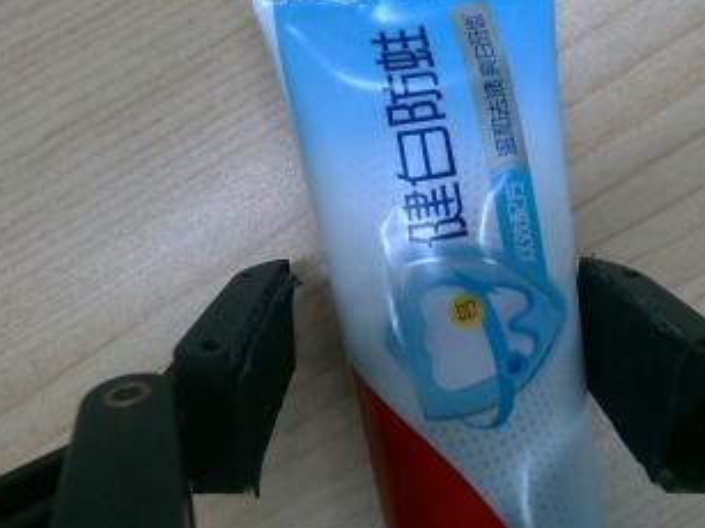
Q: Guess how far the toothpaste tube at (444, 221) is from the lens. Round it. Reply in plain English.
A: I'd estimate 3 in.
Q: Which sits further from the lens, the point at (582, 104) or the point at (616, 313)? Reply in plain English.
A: That would be the point at (582, 104).
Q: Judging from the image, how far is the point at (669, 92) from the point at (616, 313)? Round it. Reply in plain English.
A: roughly 2 in
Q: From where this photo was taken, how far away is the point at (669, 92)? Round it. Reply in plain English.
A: Around 4 in.
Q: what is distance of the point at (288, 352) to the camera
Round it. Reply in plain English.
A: Estimated at 3 in.
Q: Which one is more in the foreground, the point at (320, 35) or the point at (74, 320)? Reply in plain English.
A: The point at (320, 35) is nearer the lens.
